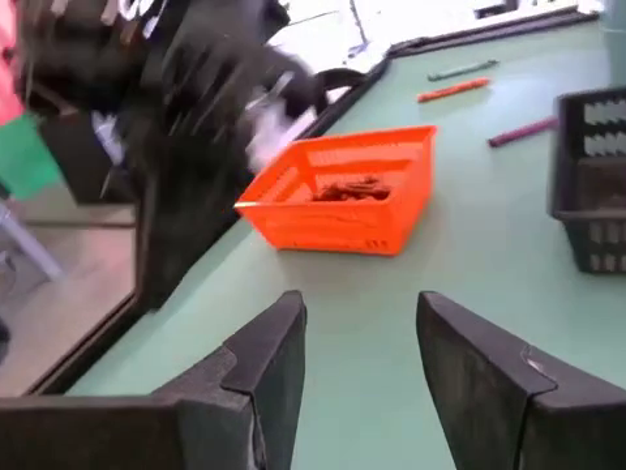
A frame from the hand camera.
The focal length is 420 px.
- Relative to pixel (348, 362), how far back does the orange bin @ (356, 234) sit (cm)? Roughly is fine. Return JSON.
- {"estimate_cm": 6}
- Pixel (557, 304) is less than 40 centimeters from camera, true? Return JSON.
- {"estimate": true}
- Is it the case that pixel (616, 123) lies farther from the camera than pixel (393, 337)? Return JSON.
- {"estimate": true}
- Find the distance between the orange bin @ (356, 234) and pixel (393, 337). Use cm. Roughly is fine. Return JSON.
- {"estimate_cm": 9}
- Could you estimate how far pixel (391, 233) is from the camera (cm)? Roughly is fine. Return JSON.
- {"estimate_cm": 30}
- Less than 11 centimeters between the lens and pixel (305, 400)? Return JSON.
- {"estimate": false}
